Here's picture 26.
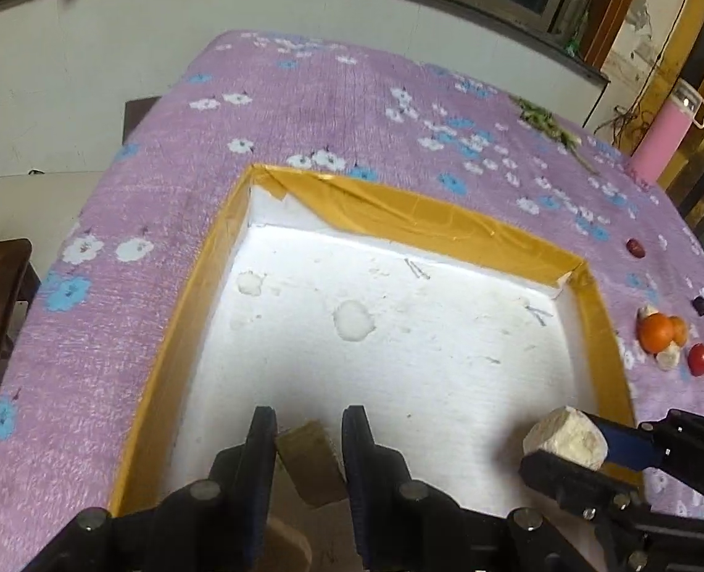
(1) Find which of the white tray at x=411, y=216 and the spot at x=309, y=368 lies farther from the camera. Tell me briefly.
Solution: Farther: the white tray at x=411, y=216
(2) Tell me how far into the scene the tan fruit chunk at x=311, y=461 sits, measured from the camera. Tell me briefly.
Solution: Roughly 10.2 centimeters from the viewpoint.
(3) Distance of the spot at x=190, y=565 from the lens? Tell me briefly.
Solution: 4.7 centimeters or so.
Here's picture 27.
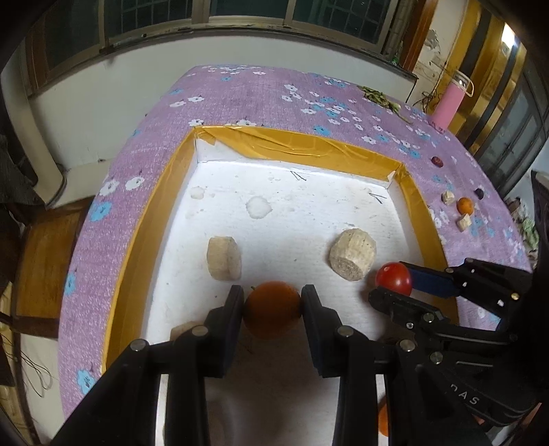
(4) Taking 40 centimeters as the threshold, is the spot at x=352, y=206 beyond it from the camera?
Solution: no
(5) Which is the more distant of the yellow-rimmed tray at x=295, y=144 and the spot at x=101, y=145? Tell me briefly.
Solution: The farther one is the spot at x=101, y=145.
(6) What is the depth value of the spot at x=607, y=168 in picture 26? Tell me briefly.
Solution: Looks like 51.8 centimeters.
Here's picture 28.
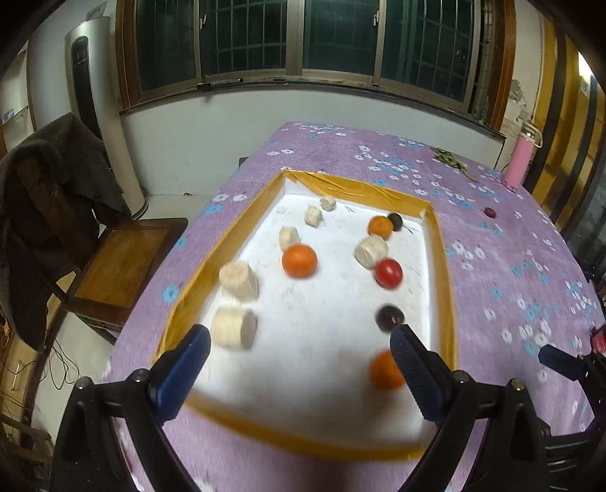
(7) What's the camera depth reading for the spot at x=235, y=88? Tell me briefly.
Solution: 104.3 centimeters, roughly.
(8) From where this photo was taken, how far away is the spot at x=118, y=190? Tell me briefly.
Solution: Looks like 66.1 centimeters.
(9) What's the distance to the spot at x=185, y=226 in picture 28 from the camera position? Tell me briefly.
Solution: That's 69.6 centimeters.
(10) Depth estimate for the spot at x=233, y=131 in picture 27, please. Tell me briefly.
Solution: 17.5 centimeters from the camera.
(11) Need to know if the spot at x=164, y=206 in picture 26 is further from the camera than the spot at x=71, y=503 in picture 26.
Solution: yes
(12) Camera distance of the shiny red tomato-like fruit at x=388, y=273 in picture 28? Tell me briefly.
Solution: Estimated at 21.9 centimeters.
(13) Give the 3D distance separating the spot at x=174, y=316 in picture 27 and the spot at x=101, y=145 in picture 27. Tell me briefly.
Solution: About 164.0 centimeters, straight-line.
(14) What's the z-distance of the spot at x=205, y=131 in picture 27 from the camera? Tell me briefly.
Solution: Roughly 17.1 centimeters.
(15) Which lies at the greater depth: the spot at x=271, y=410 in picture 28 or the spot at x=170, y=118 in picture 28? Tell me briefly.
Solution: The spot at x=170, y=118 in picture 28 lies farther out.
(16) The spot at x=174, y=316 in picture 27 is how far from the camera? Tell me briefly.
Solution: About 12.1 centimeters from the camera.
